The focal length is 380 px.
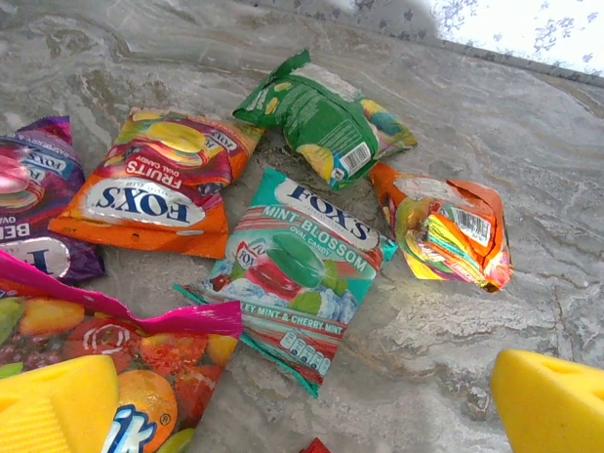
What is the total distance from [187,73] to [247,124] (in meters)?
0.110

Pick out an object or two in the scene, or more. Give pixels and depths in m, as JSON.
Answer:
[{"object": "crumpled orange packet", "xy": [447, 230], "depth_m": 0.242}, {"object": "teal packet", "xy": [301, 266], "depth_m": 0.283}]

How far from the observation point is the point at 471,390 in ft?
0.961

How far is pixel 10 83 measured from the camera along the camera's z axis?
0.386 m

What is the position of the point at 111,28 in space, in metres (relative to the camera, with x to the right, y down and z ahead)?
(-0.221, -0.229, 0.438)

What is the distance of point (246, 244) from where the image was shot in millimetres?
295

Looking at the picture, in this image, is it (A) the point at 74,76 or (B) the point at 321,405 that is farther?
(A) the point at 74,76

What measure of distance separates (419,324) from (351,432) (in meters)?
0.099

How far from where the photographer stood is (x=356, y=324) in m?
0.308

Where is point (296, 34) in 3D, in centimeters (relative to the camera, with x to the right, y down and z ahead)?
(-0.7, -23.5, 46.4)

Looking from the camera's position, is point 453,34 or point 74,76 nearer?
point 74,76

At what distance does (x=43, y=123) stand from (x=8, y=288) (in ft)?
0.508

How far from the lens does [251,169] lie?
366 mm

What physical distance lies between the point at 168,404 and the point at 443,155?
338 millimetres

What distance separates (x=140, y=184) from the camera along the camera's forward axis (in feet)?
0.986

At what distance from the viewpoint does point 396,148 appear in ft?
1.246

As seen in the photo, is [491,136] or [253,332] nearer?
[253,332]

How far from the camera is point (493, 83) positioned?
0.458m
